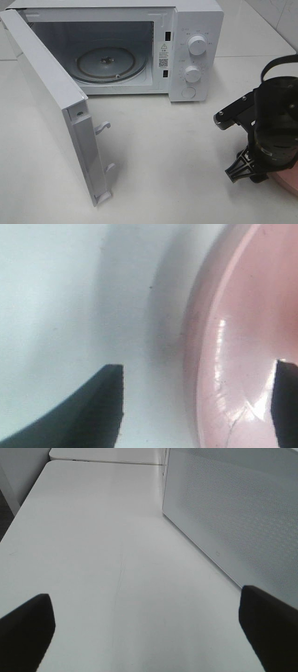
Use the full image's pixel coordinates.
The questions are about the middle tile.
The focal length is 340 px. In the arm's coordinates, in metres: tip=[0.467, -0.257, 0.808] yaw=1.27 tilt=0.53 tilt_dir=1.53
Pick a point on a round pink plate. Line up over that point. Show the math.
Round pink plate: pixel (253, 353)
Spot straight below the gripper: (145, 344)
Error right in the image ≈ 0.060 m
Error up in the image ≈ -0.015 m
Image right, in the arm's axes = (cos(yaw), sin(yaw)) = (cos(1.27), sin(1.27)) = (0.296, 0.955)
Image up, in the arm's axes = (-sin(yaw), cos(yaw)) = (-0.955, 0.296)
Move = error right * image right + error up * image up = 0.060 * (0.296, 0.955) + (-0.015) * (-0.955, 0.296) = (0.032, 0.053) m
New position = tip + move = (0.467, -0.257) + (0.032, 0.053) = (0.499, -0.204) m
Distance to move = sqrt(0.032^2 + 0.053^2) = 0.062 m
Already lined up (within 0.02 m)? 0.062 >= 0.02, so no
